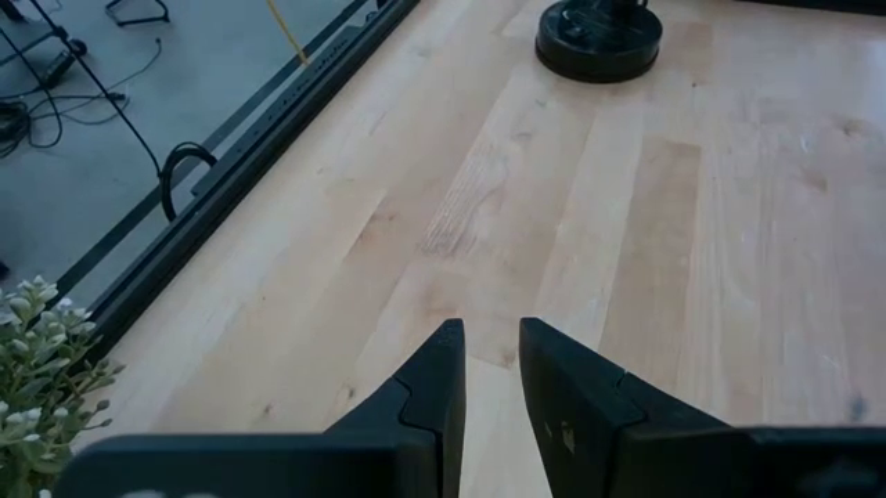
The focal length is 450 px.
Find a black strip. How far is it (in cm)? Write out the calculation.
Position in the image: (256, 151)
Edge pixels: (226, 155), (256, 182)
Apparent span = sqrt((256 - 226)^2 + (182 - 155)^2) = 40 px
Actual span ≈ 3.5 cm
Distance from the camera = focal length * actual span / apparent span = 450 * 3.5 / 40 = 39.4 cm
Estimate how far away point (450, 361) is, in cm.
8.0
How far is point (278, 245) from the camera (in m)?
0.340
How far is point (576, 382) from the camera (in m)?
0.071
